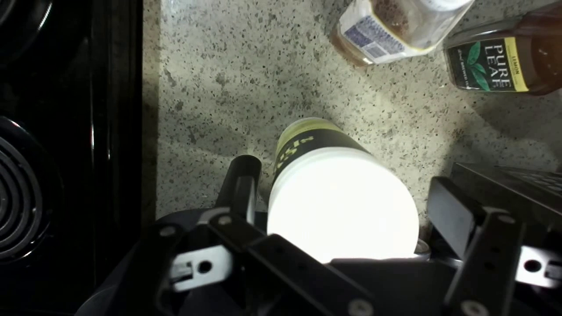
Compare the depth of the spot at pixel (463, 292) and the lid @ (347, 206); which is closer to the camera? The spot at pixel (463, 292).
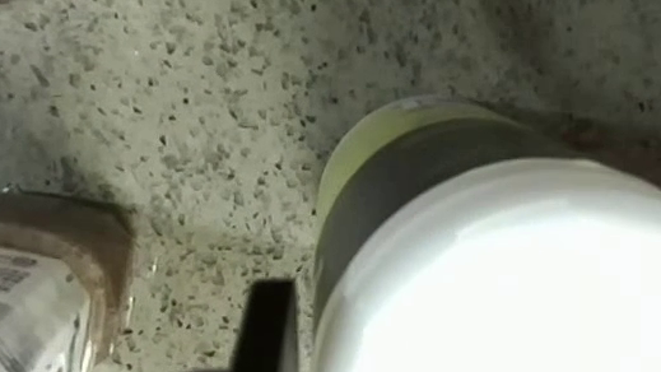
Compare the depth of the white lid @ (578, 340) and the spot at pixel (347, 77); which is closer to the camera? The white lid @ (578, 340).
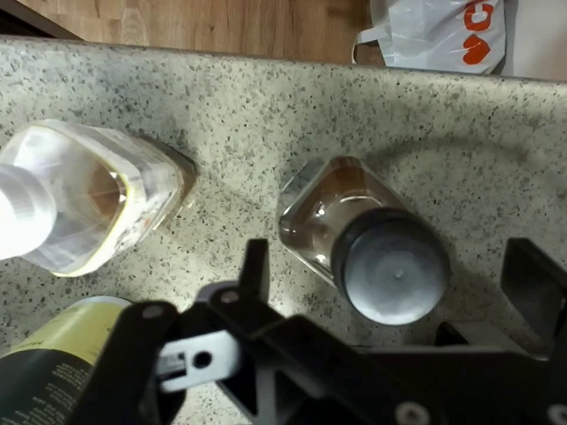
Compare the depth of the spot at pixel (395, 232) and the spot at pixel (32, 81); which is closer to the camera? The spot at pixel (395, 232).
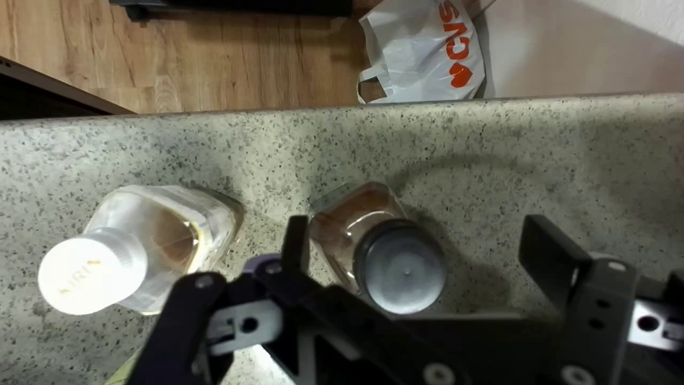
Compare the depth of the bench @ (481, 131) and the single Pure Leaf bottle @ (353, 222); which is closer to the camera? The single Pure Leaf bottle.
